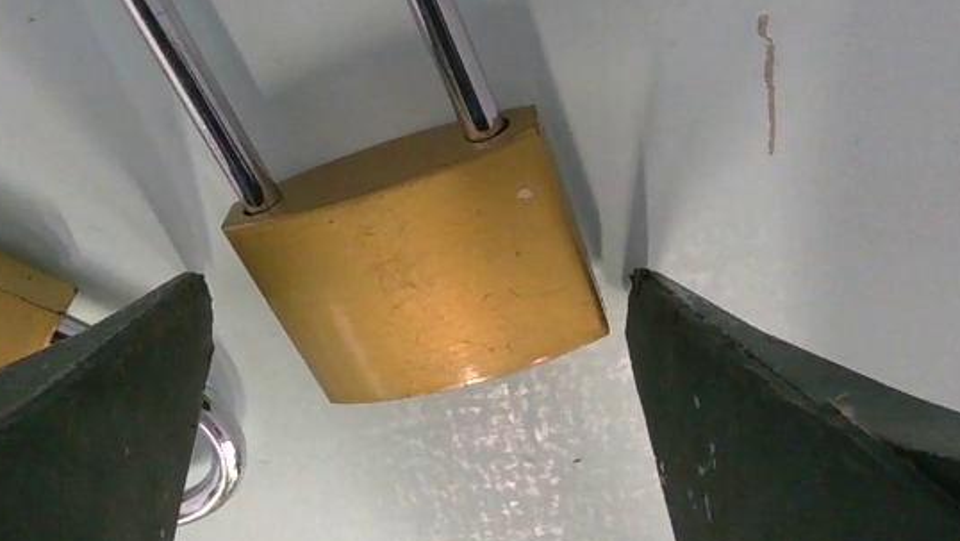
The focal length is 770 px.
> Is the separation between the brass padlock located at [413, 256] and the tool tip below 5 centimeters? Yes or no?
Yes
